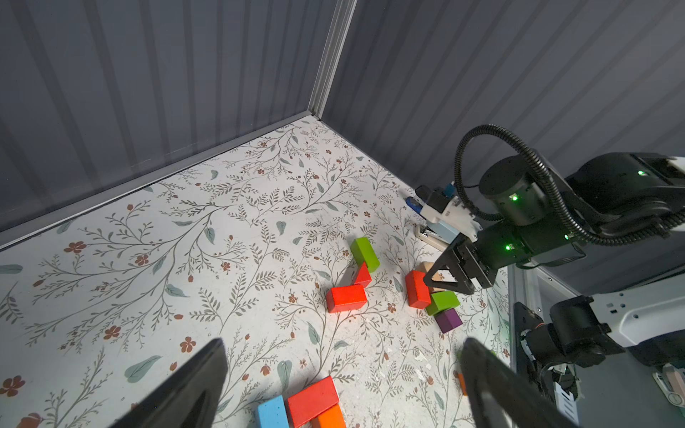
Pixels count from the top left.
farther object (the surface at <377, 311> | the surface at <312, 142>): The surface at <312, 142>
closer one (the surface at <210, 203>, the surface at <552, 201>): The surface at <552, 201>
the surface at <93, 359> depth estimate: 25.7 centimetres
viewer distance to the surface at <487, 335>: 47.7 centimetres
the surface at <259, 154> depth (from camera): 55.1 centimetres
